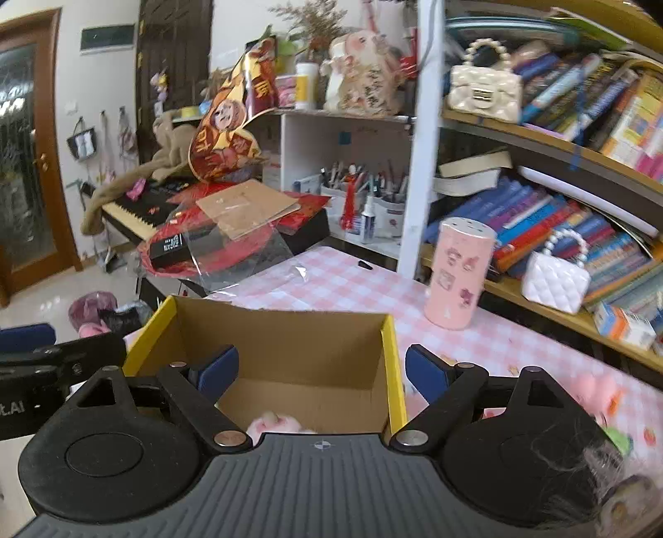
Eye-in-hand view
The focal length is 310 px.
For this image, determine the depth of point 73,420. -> Around 4.9 centimeters.
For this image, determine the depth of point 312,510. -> Around 3.8 centimeters.
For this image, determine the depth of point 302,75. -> Around 65.7 centimeters.
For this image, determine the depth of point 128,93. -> Around 176.9 centimeters.
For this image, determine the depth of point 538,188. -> Around 45.7 centimeters.
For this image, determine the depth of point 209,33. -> Around 112.0 centimeters.
